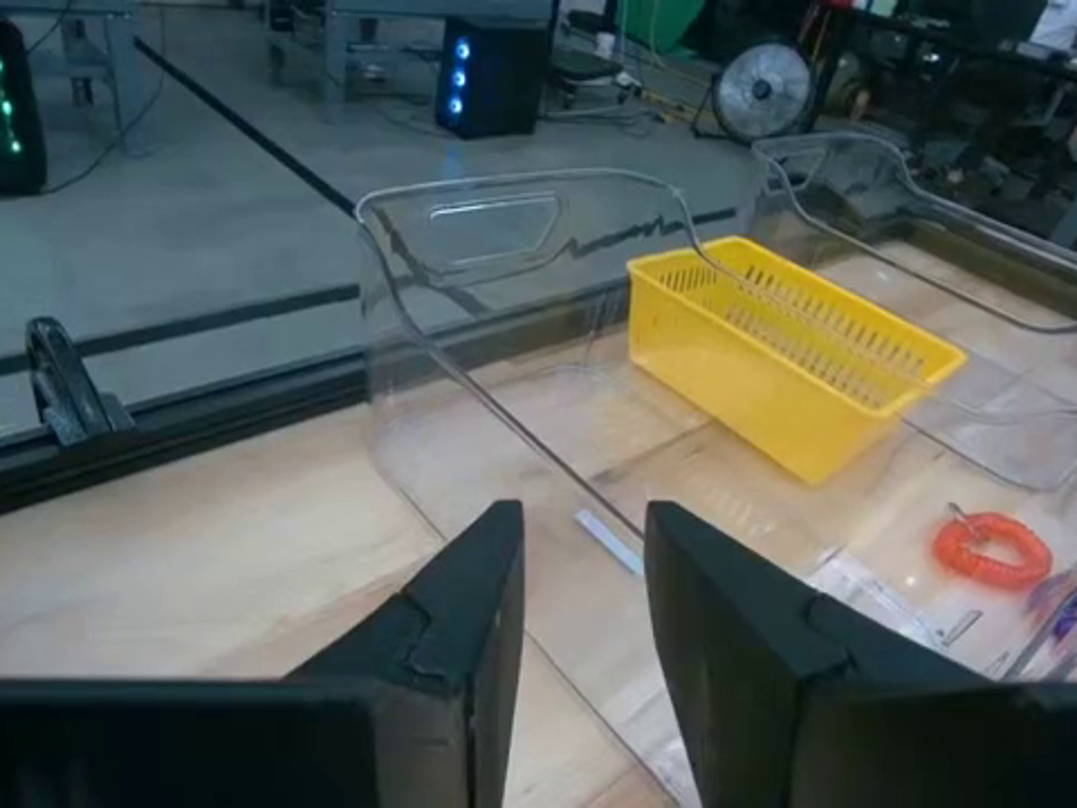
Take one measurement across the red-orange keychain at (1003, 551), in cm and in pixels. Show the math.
True size ≈ 5.2 cm
Opposite edges: (938, 530), (1049, 567)
Size in the image = sqrt((1049 - 938)^2 + (567 - 530)^2) = 117 px
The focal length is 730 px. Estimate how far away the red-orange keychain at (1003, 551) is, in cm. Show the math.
Depth = focal length * true size / size in the image = 730 * 5.2 / 117 = 32.4 cm
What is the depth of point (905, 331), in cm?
39.4
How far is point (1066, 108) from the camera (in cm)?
330.1
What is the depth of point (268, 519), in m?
0.278
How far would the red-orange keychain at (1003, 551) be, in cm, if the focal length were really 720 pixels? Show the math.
Depth = focal length * true size / size in the image = 720 * 5.2 / 117 = 32.0 cm
